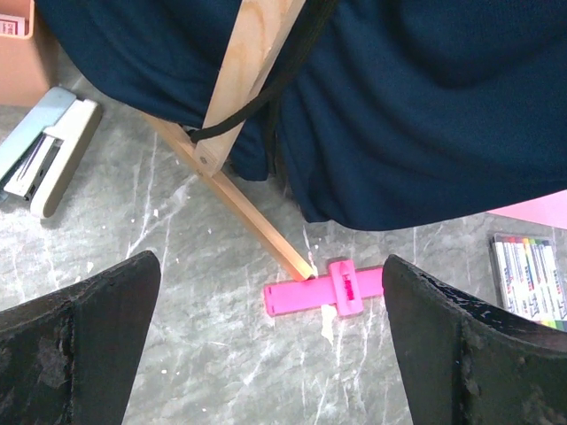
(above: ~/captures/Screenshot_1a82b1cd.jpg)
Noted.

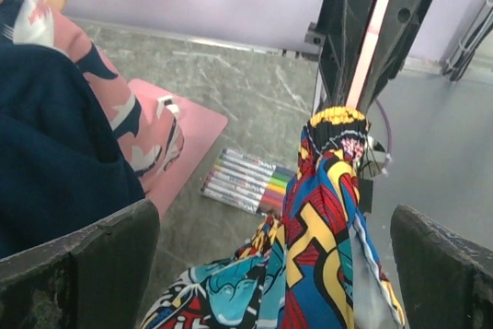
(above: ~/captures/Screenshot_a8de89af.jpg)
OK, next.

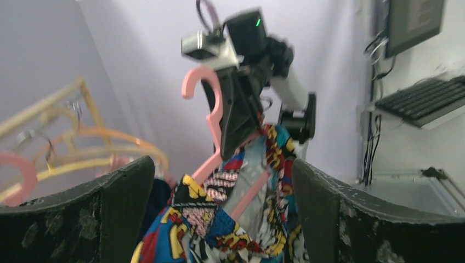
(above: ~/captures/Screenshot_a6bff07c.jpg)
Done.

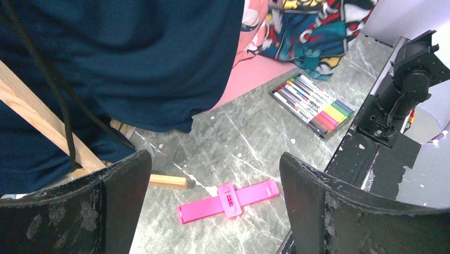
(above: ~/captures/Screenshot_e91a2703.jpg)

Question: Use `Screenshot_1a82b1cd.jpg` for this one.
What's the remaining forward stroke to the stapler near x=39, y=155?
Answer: approx. 5.3 inches

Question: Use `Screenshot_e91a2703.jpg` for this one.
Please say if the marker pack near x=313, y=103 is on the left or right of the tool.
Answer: right

